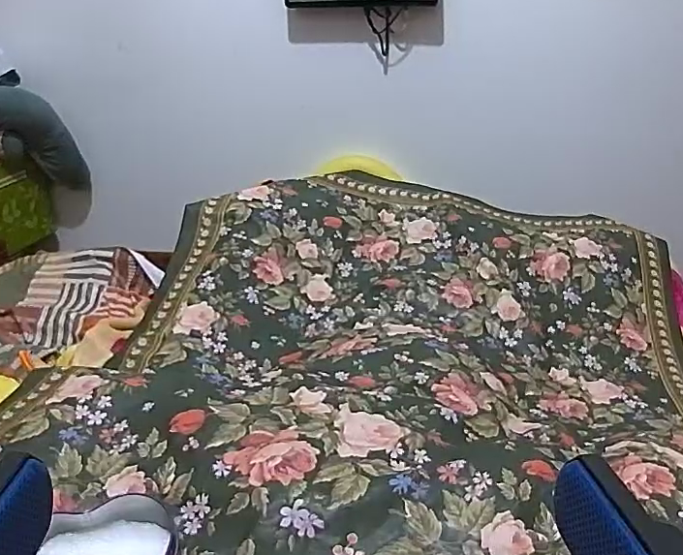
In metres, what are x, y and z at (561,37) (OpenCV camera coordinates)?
(0.585, -0.629, 1.412)

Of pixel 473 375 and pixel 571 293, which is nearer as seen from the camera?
pixel 473 375

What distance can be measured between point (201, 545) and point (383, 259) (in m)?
0.572

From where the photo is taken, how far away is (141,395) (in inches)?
18.57

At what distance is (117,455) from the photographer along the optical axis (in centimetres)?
41.0

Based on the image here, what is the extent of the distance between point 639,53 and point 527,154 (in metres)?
0.433

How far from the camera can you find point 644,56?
4.533 feet

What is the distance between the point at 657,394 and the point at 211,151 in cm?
139.9

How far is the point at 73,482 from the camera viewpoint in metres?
0.385

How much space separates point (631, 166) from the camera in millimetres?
1504

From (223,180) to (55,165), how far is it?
0.532m

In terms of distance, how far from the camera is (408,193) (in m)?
0.980

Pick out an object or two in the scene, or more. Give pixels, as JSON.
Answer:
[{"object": "floral bedspread", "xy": [414, 381]}]

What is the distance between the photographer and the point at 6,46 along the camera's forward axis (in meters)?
1.658

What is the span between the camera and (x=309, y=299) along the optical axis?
790mm

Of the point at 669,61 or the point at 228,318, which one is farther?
the point at 669,61

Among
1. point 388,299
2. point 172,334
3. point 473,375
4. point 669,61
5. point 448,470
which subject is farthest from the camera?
point 669,61

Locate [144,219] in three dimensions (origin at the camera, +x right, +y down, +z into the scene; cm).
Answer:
(-62.3, -18.8, 183.3)
